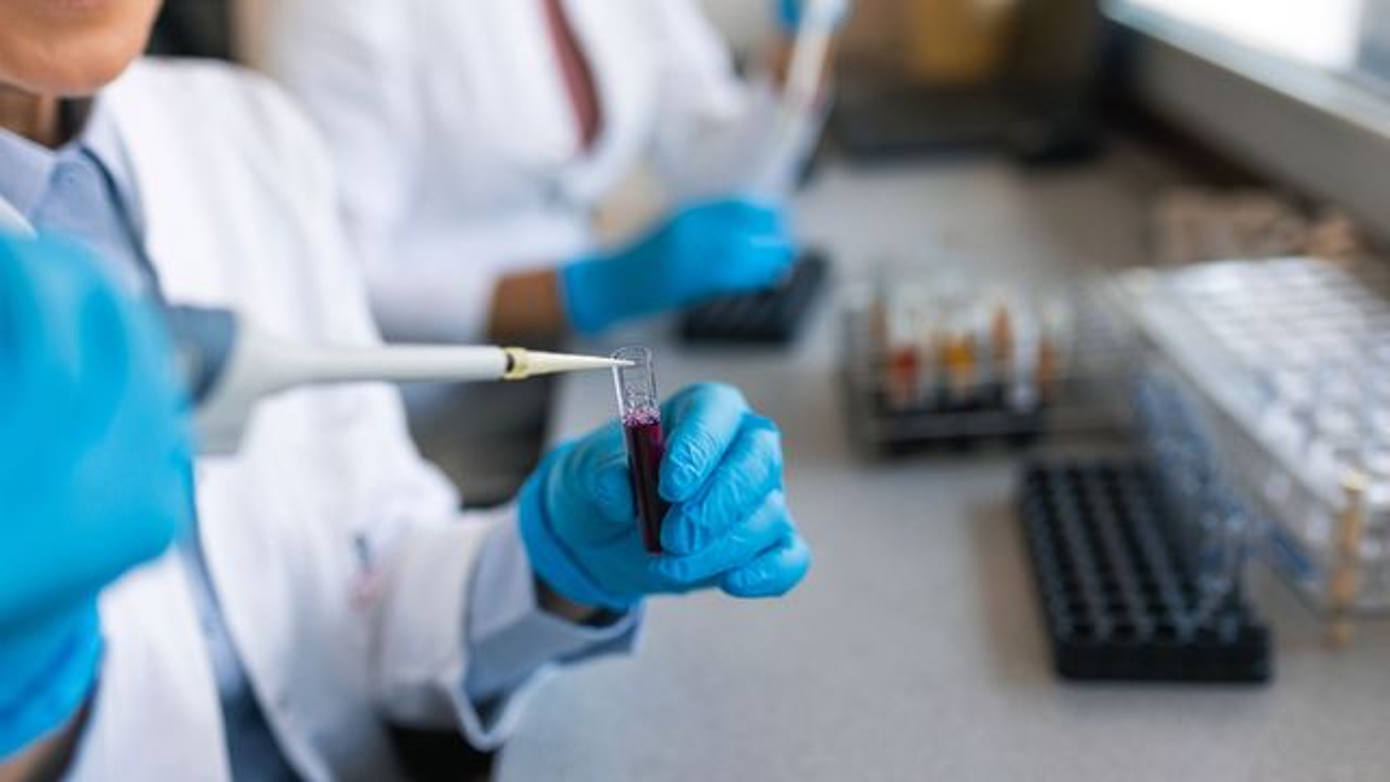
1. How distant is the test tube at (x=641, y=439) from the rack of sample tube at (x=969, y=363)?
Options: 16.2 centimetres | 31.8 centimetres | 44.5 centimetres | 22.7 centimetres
31.8 centimetres
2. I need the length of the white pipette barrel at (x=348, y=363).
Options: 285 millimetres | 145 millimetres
145 millimetres
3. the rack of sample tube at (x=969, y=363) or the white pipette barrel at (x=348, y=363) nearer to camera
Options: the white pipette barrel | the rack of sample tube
the white pipette barrel
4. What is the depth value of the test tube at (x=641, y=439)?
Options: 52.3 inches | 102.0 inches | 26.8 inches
26.8 inches
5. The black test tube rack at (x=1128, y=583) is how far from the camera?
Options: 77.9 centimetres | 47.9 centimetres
77.9 centimetres
